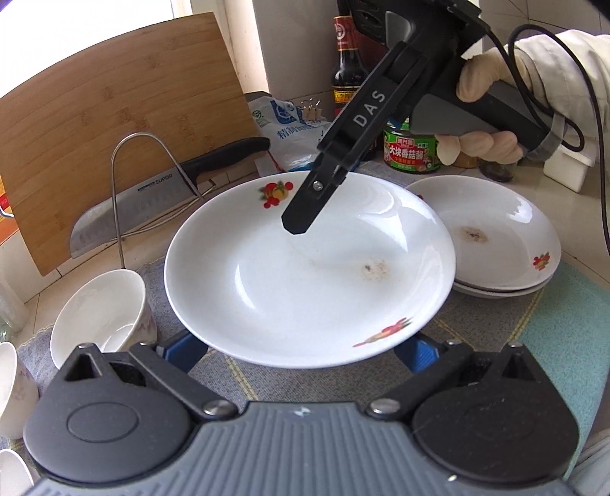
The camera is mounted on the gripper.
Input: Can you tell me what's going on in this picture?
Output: A gripper holds up a white dish with red decorations on a kitchen counter, while a gloved hand holds another black device marked DAS, with bowls, plates, a knife and a wooden board nearby.
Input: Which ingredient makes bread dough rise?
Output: Yeast.
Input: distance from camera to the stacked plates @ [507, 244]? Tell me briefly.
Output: Roughly 23.8 cm from the viewpoint.
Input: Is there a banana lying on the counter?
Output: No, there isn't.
